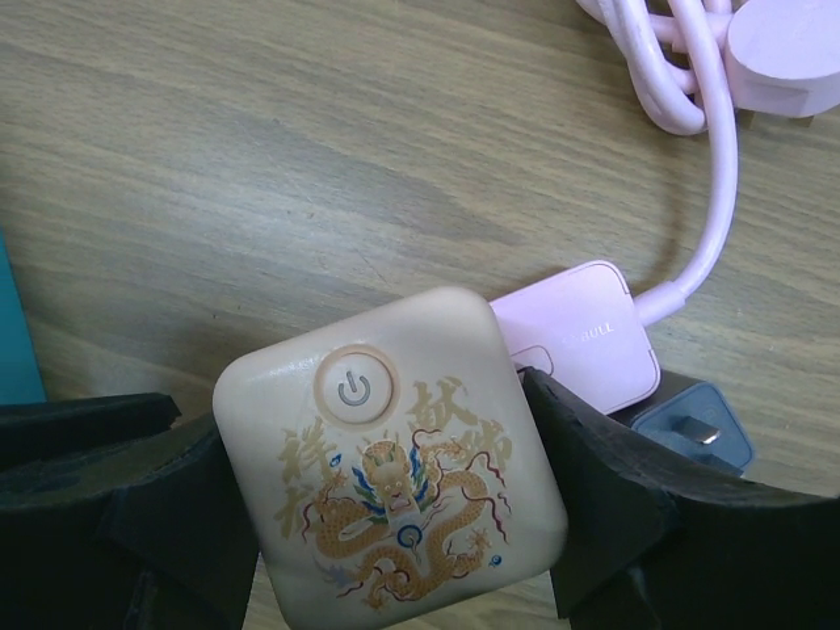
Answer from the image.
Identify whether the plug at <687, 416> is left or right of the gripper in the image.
right
